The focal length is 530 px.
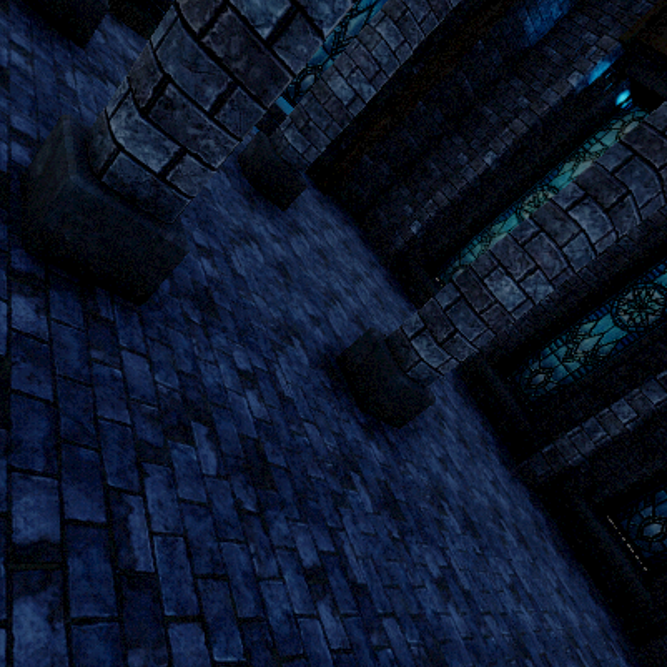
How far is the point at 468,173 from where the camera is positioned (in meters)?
11.8

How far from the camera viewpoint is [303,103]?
752cm

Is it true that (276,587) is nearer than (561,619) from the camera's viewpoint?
Yes

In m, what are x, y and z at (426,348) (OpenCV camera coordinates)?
(0.84, 0.16, 4.87)

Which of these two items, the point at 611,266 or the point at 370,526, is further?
the point at 611,266

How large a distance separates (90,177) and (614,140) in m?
10.4

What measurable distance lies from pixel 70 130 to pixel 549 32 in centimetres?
1177

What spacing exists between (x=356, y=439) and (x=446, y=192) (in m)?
8.70

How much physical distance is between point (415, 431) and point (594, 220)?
266 centimetres

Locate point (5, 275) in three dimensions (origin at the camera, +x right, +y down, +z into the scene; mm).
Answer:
(-1570, -263, 2578)

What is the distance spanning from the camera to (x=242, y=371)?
3.71 m

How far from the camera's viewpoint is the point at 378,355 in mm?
5041

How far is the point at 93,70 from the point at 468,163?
8105mm

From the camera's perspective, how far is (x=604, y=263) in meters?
9.44

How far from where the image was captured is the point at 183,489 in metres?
2.45

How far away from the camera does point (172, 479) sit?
244cm

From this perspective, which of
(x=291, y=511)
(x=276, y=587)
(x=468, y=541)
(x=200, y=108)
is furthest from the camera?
(x=468, y=541)

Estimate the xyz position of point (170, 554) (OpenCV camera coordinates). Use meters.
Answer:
(-0.69, 0.93, 2.11)

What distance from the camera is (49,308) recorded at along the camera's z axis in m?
2.64

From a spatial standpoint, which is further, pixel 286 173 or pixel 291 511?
pixel 286 173

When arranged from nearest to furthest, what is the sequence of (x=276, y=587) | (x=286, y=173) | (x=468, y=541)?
(x=276, y=587) < (x=468, y=541) < (x=286, y=173)

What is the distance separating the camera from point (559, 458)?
827 cm

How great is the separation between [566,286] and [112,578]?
30.9ft
